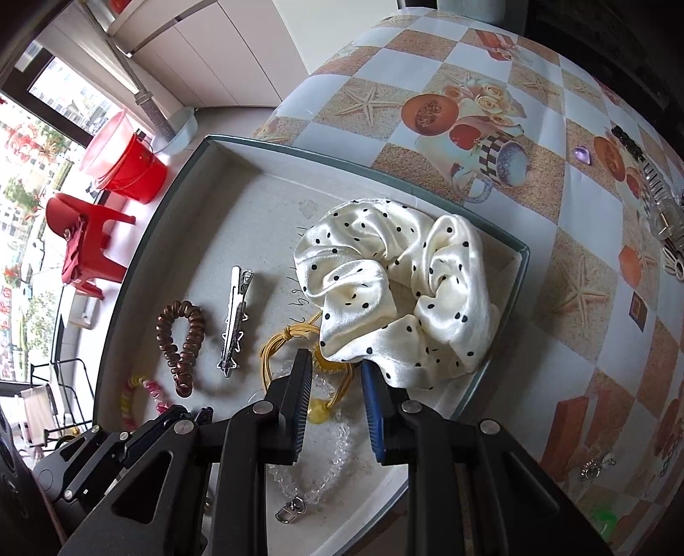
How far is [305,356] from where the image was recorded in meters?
0.109

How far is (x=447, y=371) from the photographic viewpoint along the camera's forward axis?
90mm

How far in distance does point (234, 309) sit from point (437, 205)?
0.119 metres

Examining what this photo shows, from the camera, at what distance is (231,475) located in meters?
0.049

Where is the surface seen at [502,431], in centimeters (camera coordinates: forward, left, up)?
(6.0, -5.1, -4.3)

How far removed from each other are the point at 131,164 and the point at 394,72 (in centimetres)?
128.9

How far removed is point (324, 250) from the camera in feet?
0.399

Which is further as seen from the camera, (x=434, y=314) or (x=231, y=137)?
(x=231, y=137)

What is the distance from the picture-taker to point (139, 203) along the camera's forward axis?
1122 millimetres

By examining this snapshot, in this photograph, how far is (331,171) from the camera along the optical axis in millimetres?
128

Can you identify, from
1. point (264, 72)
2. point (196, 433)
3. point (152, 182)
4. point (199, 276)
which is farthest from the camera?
point (152, 182)

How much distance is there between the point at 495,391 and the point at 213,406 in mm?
167

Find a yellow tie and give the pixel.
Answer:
(295, 355)

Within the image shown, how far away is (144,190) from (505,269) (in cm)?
148.3

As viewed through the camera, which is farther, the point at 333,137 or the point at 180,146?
the point at 180,146

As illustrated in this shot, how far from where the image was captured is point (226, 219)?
6.57 inches

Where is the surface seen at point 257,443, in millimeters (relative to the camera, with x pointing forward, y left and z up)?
(63, 22, -42)

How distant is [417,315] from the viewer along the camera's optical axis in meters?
0.096
